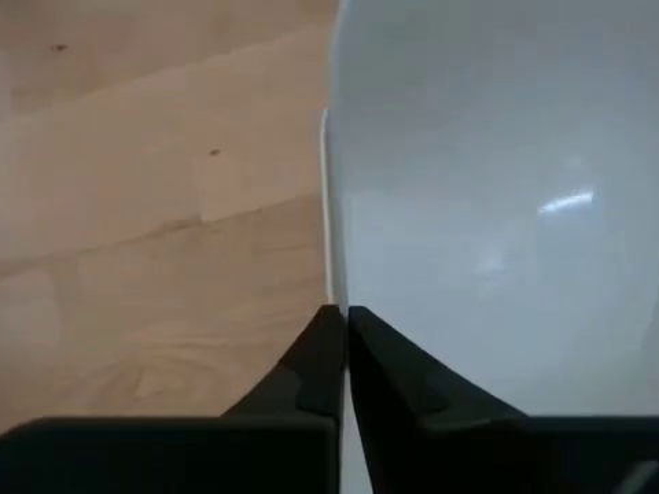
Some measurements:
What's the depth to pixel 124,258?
Approx. 24.4 cm.
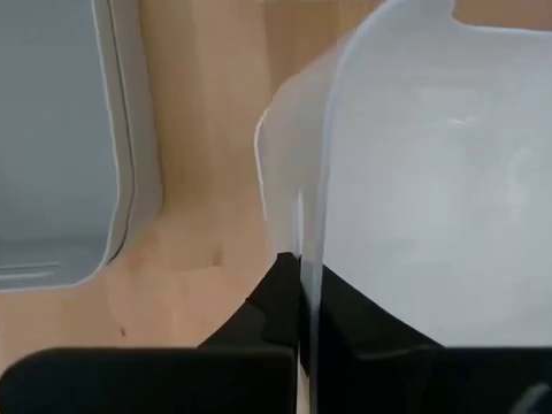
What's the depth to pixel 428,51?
Approx. 20.5 cm.
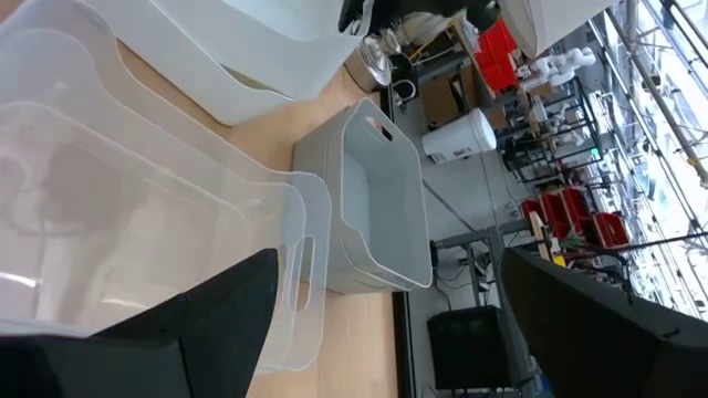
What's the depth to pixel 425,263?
Approx. 40.2 cm.
